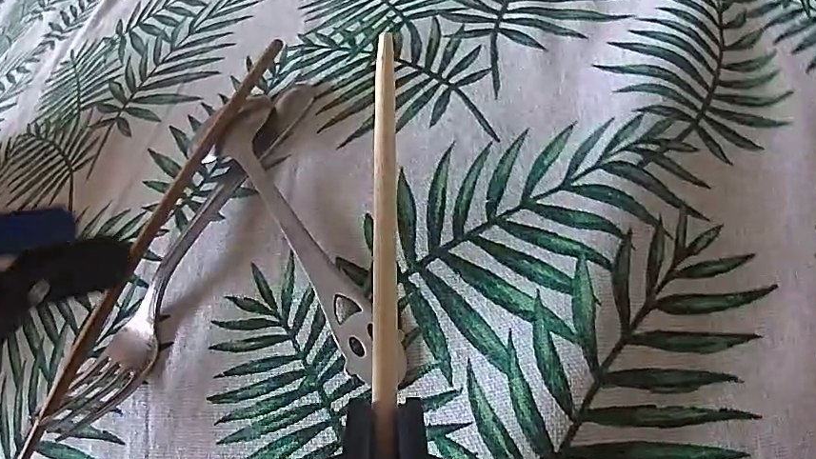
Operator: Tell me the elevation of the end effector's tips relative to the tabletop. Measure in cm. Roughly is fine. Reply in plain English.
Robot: The drop is 3 centimetres.
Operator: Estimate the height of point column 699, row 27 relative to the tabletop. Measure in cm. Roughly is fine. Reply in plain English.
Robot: It's 0 centimetres up.
